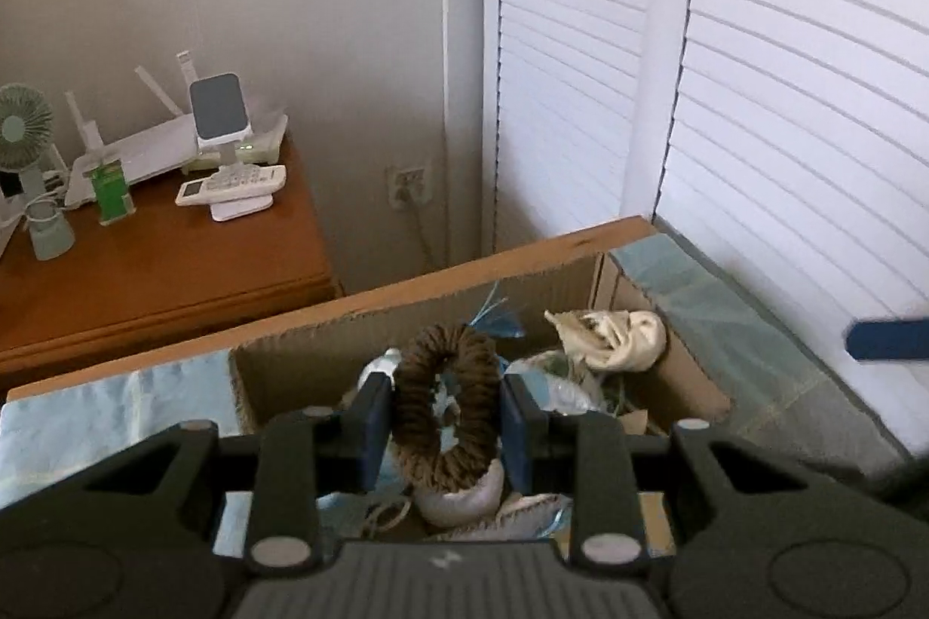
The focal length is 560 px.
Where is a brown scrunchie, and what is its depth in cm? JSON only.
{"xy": [454, 470], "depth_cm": 12.6}
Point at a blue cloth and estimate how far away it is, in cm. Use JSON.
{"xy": [52, 436], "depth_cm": 30.0}
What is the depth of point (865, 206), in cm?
29.5
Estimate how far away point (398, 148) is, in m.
0.959
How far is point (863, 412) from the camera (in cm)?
29.6
